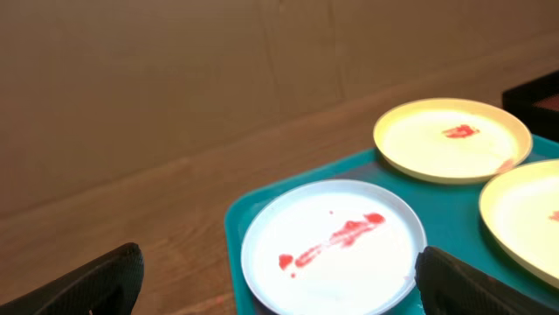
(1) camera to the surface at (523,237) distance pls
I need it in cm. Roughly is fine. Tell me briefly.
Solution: Roughly 25 centimetres from the viewpoint.
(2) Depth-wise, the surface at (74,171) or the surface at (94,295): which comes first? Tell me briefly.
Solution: Looks like the surface at (94,295).
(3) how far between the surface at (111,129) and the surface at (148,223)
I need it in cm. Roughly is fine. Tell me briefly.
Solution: Somewhere around 24 centimetres.
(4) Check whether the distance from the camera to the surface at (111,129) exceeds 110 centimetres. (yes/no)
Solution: no
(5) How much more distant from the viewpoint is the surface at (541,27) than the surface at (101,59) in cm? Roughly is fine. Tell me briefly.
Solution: The gap is 22 centimetres.
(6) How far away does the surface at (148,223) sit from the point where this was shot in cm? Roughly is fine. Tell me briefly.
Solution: Depth: 43 centimetres.
